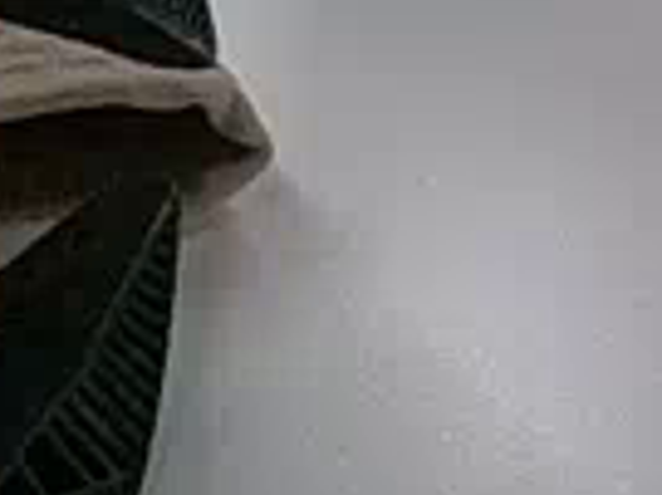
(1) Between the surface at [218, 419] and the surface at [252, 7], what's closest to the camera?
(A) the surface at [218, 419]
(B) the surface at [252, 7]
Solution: (A)
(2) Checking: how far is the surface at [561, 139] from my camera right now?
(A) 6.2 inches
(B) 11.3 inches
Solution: (B)
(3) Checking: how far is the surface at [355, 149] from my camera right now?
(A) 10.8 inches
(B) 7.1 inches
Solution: (A)
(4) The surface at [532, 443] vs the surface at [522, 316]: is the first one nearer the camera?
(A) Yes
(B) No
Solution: (A)
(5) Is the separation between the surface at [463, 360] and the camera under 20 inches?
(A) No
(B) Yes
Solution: (B)
